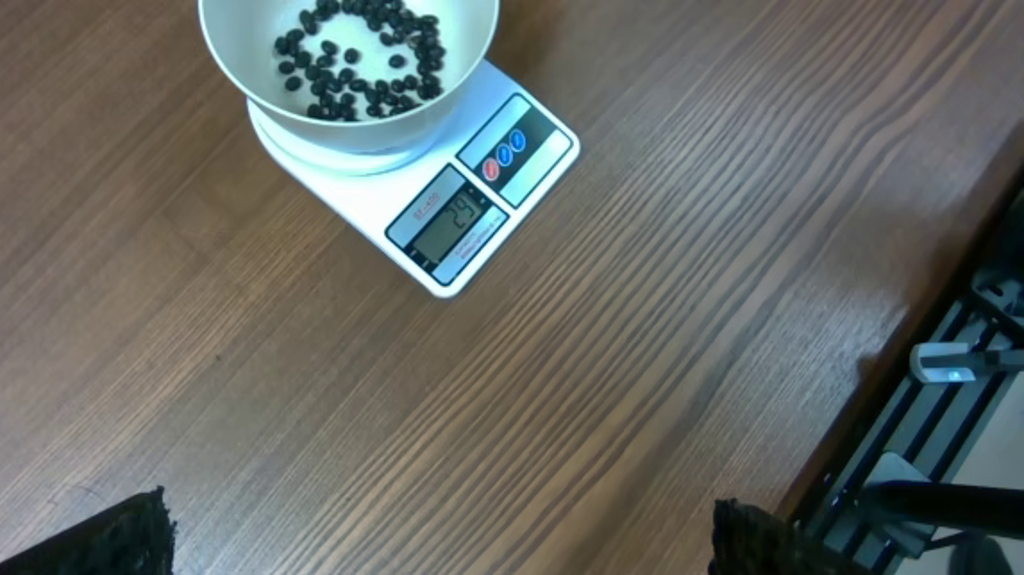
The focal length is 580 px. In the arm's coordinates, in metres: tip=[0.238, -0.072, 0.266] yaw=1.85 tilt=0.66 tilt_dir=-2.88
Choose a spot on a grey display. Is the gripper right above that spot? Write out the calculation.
Grey display: pixel (444, 218)
Spot straight below the gripper: (444, 466)
Error right in the picture ~ -0.002 m
Error up in the picture ~ 0.159 m
Picture right, in the arm's axes = (cos(yaw), sin(yaw)) = (cos(1.85), sin(1.85)) = (-0.276, 0.961)
Picture up, in the arm's axes = (-sin(yaw), cos(yaw)) = (-0.961, -0.276)
Move = error right * picture right + error up * picture up = -0.002 * (-0.276, 0.961) + 0.159 * (-0.961, -0.276) = (-0.152, -0.046) m
Target = tip + move = (0.238, -0.072) + (-0.152, -0.046) = (0.086, -0.118) m
Distance to move = sqrt((-0.152)**2 + (-0.046)**2) = 0.159 m
Lined up (within 0.02 m)? 0.159 >= 0.02, so no
